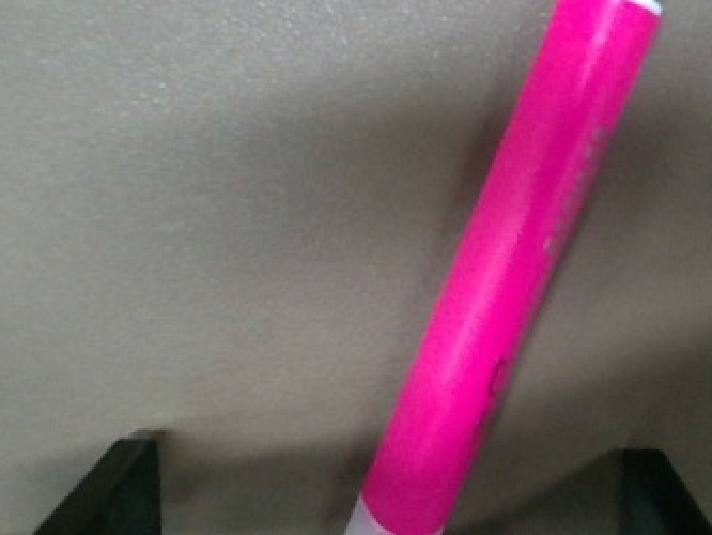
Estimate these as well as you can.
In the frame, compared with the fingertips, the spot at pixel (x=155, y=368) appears higher.
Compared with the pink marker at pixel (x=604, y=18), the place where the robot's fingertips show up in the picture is lower.
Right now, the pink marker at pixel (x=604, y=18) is 98 millimetres from the gripper tips.
